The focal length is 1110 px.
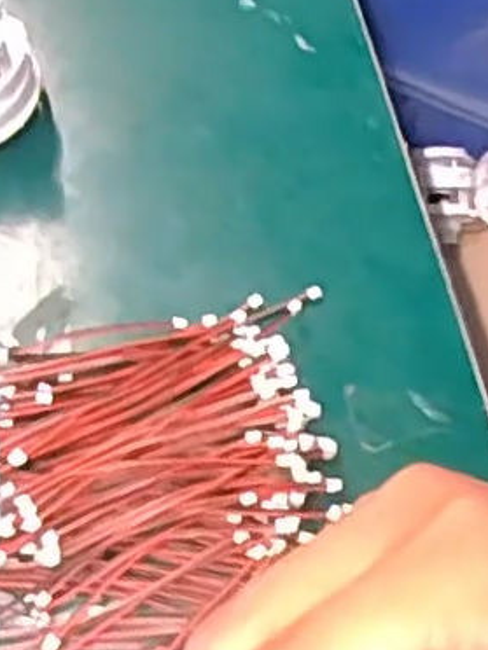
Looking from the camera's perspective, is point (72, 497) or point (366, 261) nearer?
point (72, 497)

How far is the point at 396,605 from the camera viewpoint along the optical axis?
0.192 m

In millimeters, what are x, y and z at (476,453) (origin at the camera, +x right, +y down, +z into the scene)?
(86, 47, 415)

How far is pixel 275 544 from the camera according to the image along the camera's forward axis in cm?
39.4

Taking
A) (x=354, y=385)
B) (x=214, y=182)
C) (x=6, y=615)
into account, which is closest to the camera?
(x=6, y=615)

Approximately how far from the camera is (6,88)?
1.518 ft

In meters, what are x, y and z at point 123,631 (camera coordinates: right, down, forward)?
(-0.041, 0.103, 0.386)

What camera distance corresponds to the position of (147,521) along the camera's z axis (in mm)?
394

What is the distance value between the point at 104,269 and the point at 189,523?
11.9 cm

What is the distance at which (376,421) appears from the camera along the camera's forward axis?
1.381 ft

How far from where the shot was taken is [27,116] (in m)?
0.489

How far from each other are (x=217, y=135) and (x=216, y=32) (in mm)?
64

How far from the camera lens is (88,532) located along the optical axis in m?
0.393

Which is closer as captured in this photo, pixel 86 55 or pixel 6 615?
pixel 6 615

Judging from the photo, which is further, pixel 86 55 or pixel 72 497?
pixel 86 55

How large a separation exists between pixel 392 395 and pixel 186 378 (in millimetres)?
81

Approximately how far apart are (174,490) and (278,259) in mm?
108

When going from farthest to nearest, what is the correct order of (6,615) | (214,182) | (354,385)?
1. (214,182)
2. (354,385)
3. (6,615)

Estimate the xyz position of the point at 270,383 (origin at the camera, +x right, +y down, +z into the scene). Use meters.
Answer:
(0.009, 0.021, 0.400)

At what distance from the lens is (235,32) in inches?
20.42

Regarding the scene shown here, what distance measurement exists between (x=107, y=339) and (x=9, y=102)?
0.384 feet

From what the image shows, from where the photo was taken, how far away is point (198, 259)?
45.6 cm

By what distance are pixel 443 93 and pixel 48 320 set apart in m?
0.543
